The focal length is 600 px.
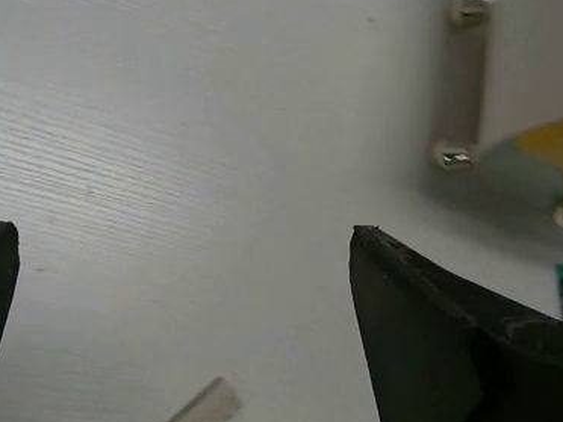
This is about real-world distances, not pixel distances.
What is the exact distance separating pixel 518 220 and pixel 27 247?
40.0 centimetres

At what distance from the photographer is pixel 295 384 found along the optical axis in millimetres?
402

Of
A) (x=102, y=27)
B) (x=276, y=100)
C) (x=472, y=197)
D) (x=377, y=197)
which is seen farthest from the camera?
(x=472, y=197)

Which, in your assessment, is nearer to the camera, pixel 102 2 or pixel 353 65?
pixel 102 2

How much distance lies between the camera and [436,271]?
11.4cm

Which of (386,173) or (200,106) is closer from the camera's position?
(200,106)

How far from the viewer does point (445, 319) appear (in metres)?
0.09

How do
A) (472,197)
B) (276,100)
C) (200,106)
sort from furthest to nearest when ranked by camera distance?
(472,197) > (276,100) > (200,106)

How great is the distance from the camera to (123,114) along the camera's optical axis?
35.5 centimetres

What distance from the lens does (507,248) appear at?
0.52 m

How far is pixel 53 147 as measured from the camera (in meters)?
0.33

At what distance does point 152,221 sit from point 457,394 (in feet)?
0.95

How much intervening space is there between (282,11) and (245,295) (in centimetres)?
20.3

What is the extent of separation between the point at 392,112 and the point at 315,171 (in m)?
0.09

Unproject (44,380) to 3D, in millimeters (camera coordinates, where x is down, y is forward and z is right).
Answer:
(94, 318, -130)

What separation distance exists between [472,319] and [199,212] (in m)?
0.30

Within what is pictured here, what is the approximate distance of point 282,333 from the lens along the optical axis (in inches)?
15.73

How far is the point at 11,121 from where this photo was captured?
319 mm

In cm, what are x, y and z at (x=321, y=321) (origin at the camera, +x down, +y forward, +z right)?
(7.5, 41.7, 2.6)

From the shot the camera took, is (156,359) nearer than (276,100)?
Yes

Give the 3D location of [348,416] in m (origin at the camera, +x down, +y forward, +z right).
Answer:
(0.139, 0.421, 0.044)

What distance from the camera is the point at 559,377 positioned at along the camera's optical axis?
0.07 m

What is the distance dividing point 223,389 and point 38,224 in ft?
0.50
